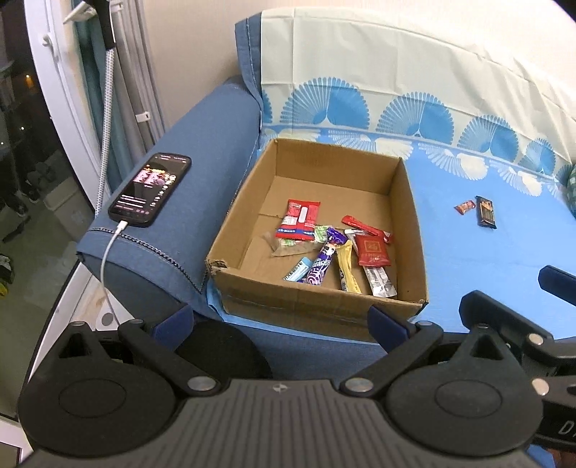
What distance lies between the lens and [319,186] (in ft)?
1.94

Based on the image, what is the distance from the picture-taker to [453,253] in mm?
495

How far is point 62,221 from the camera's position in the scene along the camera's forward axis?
1.00 meters

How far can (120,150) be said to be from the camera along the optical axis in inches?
30.54

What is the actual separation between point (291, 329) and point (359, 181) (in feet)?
1.16

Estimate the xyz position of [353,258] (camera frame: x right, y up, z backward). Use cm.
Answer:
(12.4, -3.0, -45.6)

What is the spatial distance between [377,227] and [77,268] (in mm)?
1147

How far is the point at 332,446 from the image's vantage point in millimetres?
40

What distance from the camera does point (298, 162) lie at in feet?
1.89

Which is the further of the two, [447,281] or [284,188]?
[284,188]

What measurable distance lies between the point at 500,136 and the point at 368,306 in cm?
87.7

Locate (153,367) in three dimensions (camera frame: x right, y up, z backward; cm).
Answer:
(-3.8, -3.7, -6.5)

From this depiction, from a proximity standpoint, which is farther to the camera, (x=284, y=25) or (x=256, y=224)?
(x=284, y=25)

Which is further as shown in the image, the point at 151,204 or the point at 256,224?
the point at 256,224

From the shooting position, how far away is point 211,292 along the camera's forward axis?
1.335 feet

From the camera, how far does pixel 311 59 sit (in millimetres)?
647

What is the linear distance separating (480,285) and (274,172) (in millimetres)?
520

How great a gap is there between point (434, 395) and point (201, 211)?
1.310 ft

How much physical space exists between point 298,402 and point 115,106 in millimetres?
964

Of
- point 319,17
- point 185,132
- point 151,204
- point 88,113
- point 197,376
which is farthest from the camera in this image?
point 88,113

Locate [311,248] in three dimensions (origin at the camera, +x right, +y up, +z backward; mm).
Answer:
(50, -13, -458)

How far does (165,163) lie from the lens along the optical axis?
409mm

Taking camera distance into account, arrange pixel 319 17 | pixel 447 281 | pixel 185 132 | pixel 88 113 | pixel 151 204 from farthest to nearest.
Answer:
pixel 88 113
pixel 319 17
pixel 185 132
pixel 447 281
pixel 151 204
